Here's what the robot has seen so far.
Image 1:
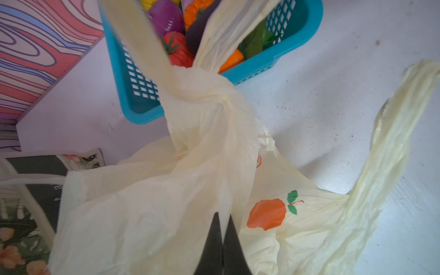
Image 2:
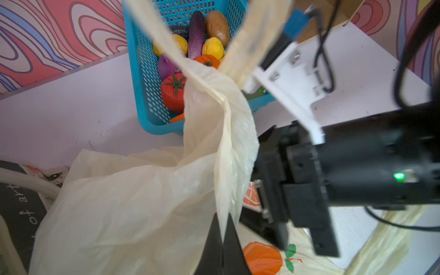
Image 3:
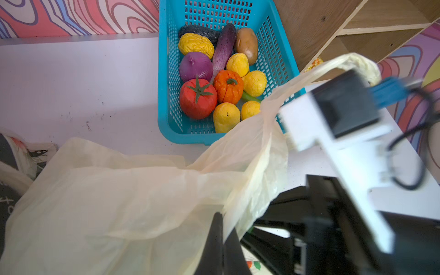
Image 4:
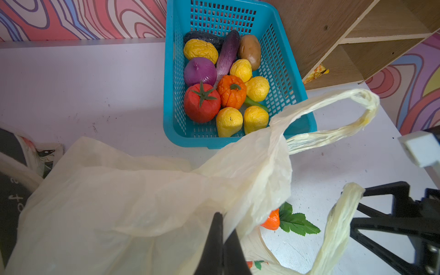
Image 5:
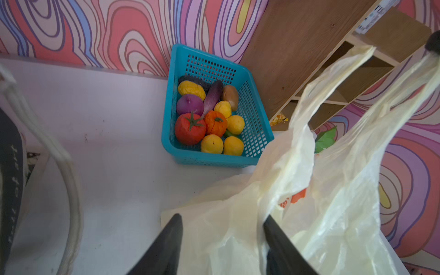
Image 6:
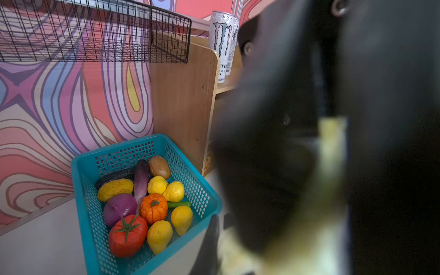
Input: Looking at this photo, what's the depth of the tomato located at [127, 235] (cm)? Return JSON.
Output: {"result_cm": 32.8}
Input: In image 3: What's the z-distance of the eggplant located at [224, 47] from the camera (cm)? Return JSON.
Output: {"result_cm": 37.3}
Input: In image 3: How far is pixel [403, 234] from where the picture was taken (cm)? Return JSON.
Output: {"result_cm": 8.7}
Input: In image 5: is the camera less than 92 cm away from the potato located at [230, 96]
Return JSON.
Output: {"result": true}
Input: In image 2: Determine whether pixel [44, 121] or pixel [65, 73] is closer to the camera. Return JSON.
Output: {"result": "pixel [44, 121]"}
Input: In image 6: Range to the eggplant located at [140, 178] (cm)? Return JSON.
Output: {"result_cm": 46.8}
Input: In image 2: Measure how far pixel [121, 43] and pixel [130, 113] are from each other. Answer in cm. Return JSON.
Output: {"result_cm": 22.3}
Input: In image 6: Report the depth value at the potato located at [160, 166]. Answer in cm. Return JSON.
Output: {"result_cm": 50.6}
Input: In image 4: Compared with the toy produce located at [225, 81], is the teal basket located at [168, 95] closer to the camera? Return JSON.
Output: {"result": true}
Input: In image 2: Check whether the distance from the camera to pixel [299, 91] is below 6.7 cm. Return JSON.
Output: {"result": false}
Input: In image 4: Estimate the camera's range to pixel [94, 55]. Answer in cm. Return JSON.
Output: {"result_cm": 35.8}
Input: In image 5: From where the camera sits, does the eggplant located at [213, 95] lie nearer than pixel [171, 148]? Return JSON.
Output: {"result": false}
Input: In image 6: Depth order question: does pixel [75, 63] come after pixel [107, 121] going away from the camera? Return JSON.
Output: {"result": false}
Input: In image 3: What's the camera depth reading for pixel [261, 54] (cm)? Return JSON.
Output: {"result_cm": 40.0}
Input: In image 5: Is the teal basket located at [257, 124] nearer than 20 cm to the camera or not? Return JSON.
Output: {"result": false}
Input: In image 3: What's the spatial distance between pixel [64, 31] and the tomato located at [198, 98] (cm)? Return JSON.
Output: {"result_cm": 37.2}
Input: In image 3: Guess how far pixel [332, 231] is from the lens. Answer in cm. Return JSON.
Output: {"result_cm": 9.8}
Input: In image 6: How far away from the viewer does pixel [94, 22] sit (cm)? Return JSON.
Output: {"result_cm": 36.0}
